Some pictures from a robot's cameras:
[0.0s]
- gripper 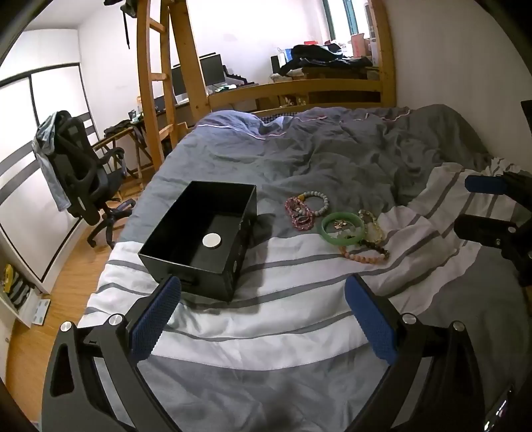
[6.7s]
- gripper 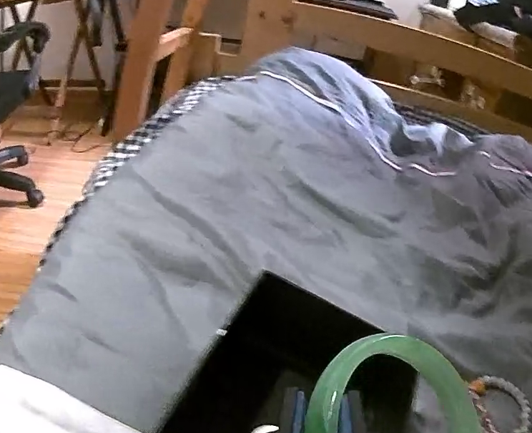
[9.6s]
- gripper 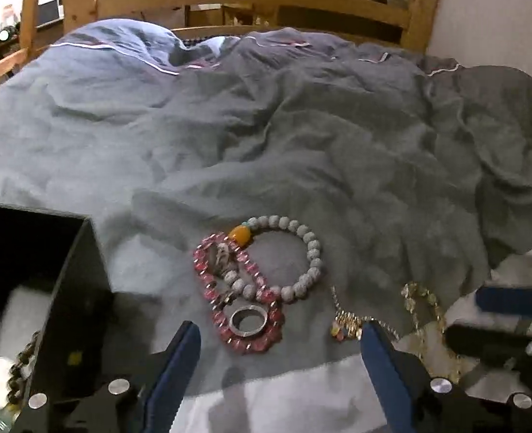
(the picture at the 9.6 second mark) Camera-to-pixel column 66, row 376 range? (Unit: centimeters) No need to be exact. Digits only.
9

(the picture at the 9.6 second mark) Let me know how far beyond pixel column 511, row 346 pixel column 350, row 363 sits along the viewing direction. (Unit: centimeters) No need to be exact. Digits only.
6

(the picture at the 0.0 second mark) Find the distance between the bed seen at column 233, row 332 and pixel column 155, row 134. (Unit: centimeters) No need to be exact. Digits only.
76

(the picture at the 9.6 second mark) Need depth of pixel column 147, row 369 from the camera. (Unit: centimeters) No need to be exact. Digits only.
8

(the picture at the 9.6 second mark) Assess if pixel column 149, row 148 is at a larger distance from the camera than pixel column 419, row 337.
yes

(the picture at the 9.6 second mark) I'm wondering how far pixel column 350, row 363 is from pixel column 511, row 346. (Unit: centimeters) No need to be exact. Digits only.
9

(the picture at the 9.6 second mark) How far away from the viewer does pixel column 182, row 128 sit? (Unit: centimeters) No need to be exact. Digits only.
28

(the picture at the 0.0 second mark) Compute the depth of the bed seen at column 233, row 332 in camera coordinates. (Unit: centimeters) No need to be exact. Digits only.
21

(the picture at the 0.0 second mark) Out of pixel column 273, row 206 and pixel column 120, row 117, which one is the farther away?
pixel column 120, row 117

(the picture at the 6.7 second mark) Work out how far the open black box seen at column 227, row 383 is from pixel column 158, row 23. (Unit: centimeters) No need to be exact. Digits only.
57

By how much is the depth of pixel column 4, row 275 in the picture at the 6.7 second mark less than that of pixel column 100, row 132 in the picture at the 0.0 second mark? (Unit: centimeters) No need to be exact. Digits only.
70

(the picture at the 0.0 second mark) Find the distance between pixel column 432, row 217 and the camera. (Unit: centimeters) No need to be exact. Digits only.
28

